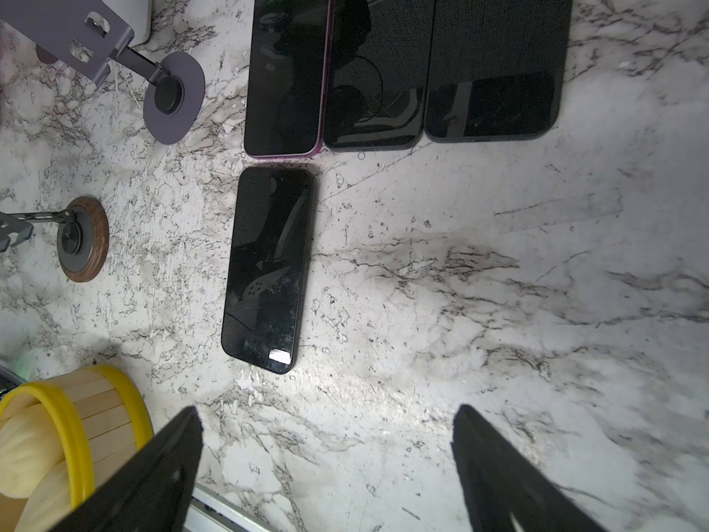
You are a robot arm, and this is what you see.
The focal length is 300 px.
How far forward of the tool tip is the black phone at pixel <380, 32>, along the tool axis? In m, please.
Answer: 0.182
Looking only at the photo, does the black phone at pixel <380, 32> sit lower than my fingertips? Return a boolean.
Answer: false
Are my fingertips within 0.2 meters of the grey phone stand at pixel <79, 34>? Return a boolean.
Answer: false
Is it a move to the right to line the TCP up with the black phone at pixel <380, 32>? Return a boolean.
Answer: true
